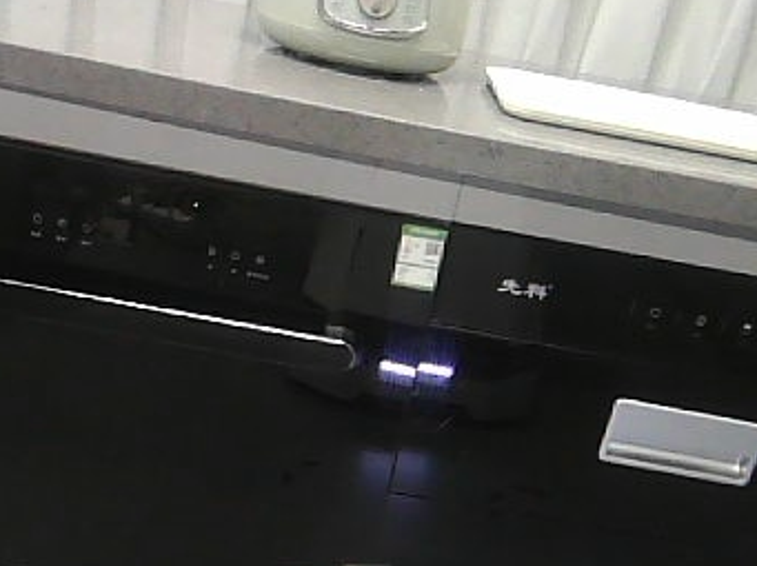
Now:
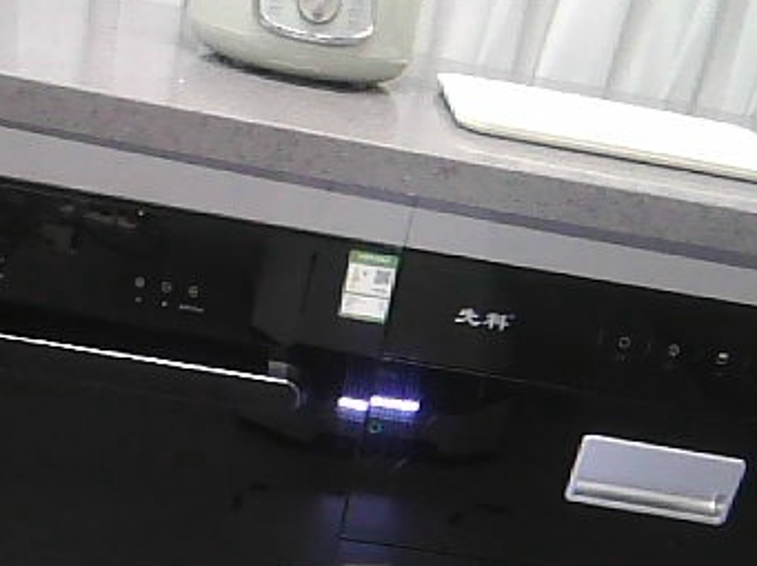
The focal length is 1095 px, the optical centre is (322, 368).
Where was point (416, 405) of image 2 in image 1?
[450, 370]
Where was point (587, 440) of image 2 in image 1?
[619, 404]
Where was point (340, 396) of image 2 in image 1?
[382, 360]
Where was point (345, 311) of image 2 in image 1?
[397, 280]
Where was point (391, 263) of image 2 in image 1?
[440, 236]
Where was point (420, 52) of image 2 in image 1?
[470, 47]
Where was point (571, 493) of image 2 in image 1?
[604, 454]
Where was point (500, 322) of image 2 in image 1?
[540, 293]
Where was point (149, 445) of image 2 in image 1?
[216, 401]
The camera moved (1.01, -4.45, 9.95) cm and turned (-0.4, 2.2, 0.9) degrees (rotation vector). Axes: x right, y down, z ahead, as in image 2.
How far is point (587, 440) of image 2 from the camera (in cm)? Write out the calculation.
Same point in image 1: (619, 404)
Lens distortion: small
With the camera's turn undone = (619, 404) rotated by (0.4, -2.2, -0.9) degrees = (575, 392)
Disparity in y = 392 - 440 = -48 px
Pixels from centre = 392 - 368 = 24 px
Depth = (focal length · move down - pixels from centre · move ahead) / disparity = (1095 · (-4.45) - 24 · 9.95) / (-48) = (-4872.75 - 238.8) / (-48) = -5111.55 / (-48) = 106.5 cm
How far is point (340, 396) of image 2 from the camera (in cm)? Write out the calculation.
Same point in image 1: (382, 360)
Lens distortion: small
With the camera's turn undone = (382, 360) rotated by (0.4, -2.2, -0.9) degrees = (340, 352)
Disparity in y = 352 - 396 = -44 px
Pixels from centre = 352 - 368 = -16 px
Depth = (focal length · move down - pixels from centre · move ahead) / disparity = (1095 · (-4.45) - (-16) · 9.95) / (-44) = (-4872.75 - (-159.2)) / (-44) = -4713.55 / (-44) = 107.1 cm
